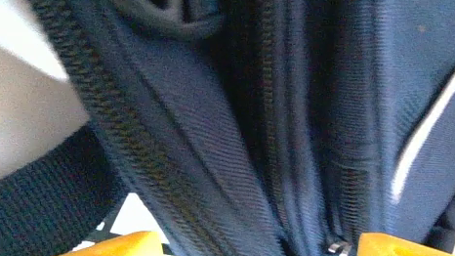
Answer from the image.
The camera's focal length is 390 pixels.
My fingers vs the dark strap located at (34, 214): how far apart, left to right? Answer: left: 2.1 inches
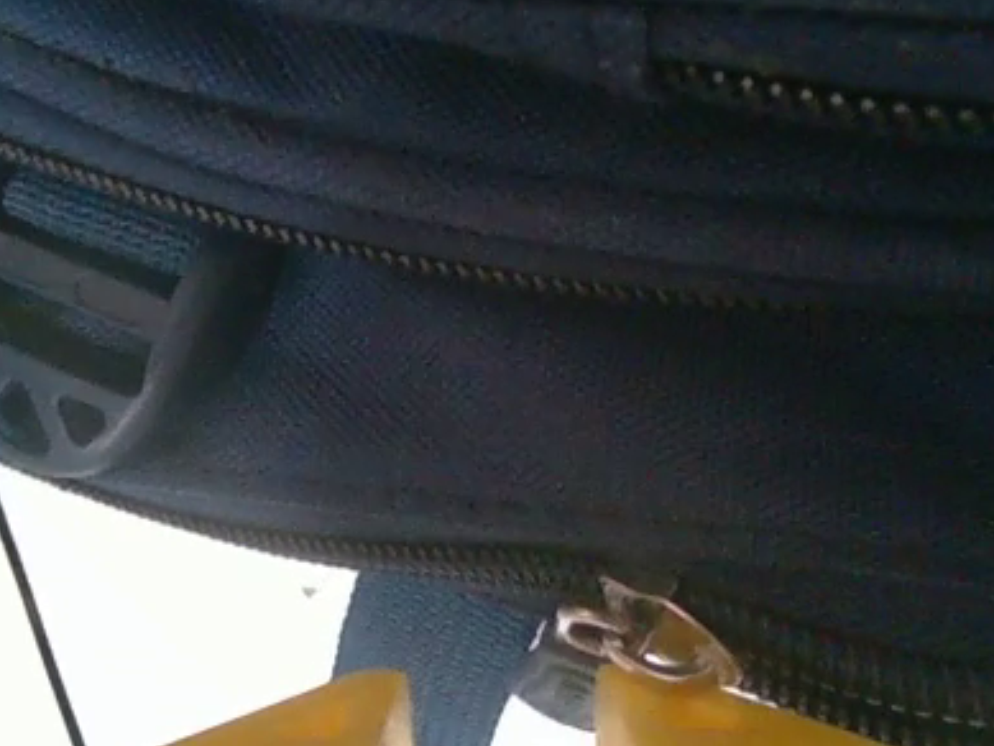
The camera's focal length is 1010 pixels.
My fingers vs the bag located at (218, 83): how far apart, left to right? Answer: left: 0.9 inches
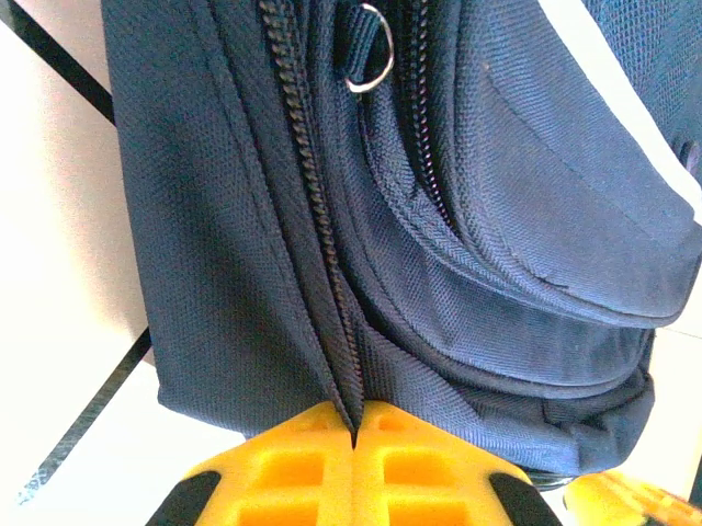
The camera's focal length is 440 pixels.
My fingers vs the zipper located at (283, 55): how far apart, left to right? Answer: left: 0.5 inches
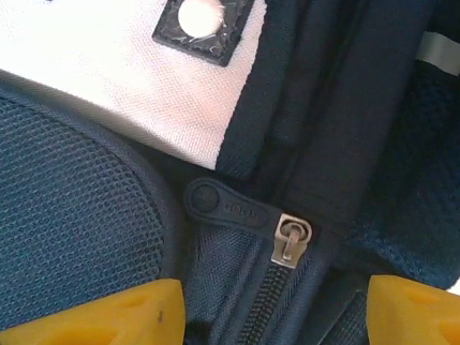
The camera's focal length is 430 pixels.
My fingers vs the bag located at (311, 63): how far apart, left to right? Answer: right: 0.4 inches
